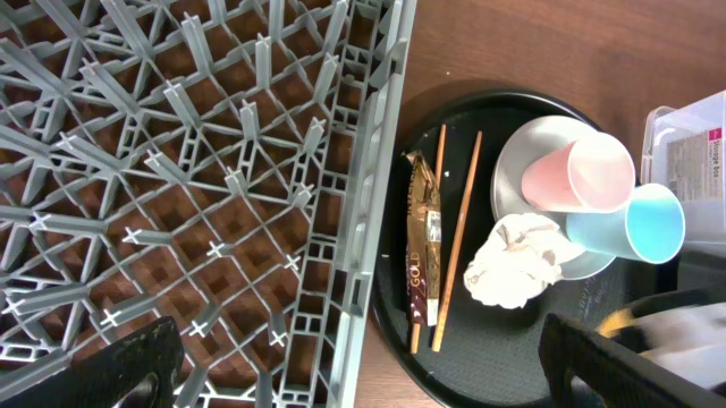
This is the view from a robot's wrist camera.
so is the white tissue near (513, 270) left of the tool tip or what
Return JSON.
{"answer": false}
